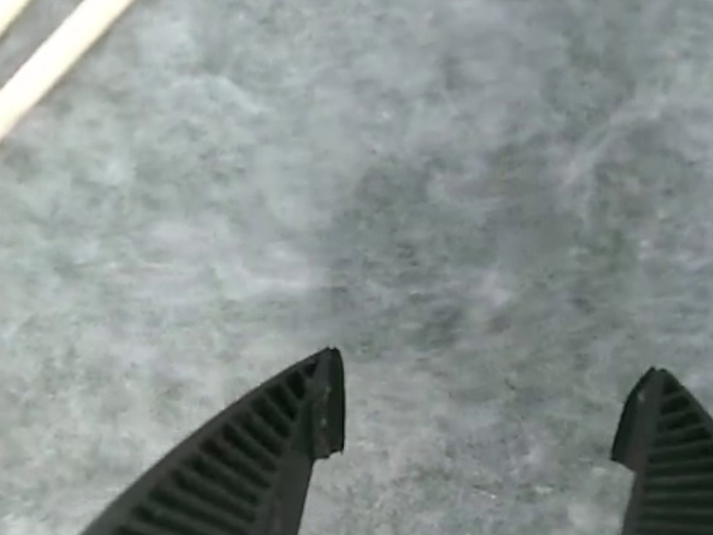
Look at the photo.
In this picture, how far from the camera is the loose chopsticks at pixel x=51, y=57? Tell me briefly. I'd say 13.5 cm.
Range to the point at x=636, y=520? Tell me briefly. 8.8 cm, roughly.
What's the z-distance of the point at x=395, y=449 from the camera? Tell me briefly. Maybe 13.7 cm.
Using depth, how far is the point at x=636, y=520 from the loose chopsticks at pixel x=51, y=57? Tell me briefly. I'd say 13.0 cm.
